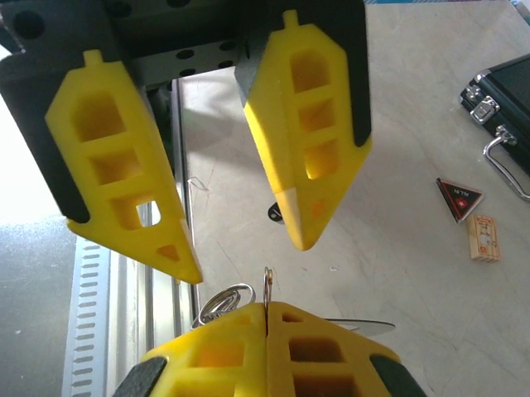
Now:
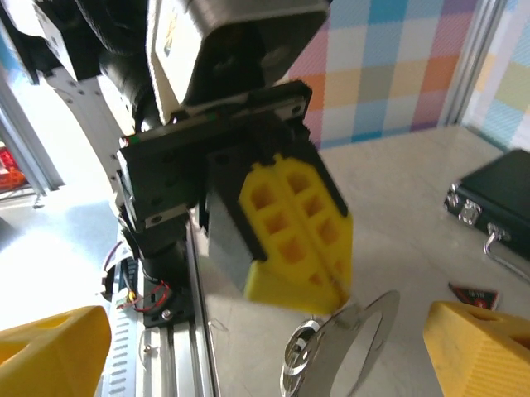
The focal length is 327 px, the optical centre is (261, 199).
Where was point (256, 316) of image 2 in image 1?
[238, 180]
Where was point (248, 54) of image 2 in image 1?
moved
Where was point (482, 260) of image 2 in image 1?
[477, 160]
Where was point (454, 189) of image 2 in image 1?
[478, 80]
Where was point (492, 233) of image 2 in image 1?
[499, 135]
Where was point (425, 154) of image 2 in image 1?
[457, 32]
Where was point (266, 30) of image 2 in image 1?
moved
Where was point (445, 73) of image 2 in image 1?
out of view
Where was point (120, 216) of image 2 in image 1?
hidden
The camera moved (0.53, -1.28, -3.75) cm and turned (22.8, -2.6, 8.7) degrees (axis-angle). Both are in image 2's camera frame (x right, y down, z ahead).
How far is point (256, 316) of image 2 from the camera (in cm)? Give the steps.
Match in image 1: (238, 180)
Lens distortion: small
Corrected for the turn = (238, 180) rotated by (-22.8, 2.6, -8.7) degrees = (260, 317)
Shift in x = 260 - 256 = 4 px, too small to triangulate
Estimated depth: about 45.4 cm
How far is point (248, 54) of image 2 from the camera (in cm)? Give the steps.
Match in image 1: it moved, so can't triangulate
Estimated depth: about 9.8 cm
